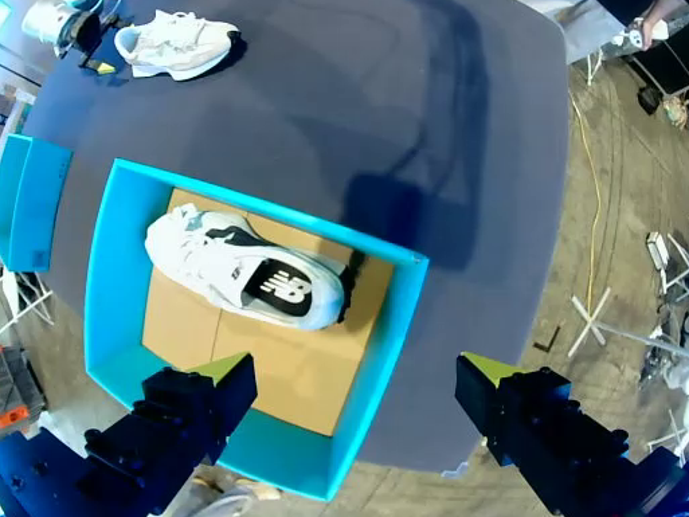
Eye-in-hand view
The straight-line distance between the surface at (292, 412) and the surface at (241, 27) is 67.4 cm.
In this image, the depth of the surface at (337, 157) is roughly 37.2 cm.
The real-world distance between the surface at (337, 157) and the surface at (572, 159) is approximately 148.1 cm.
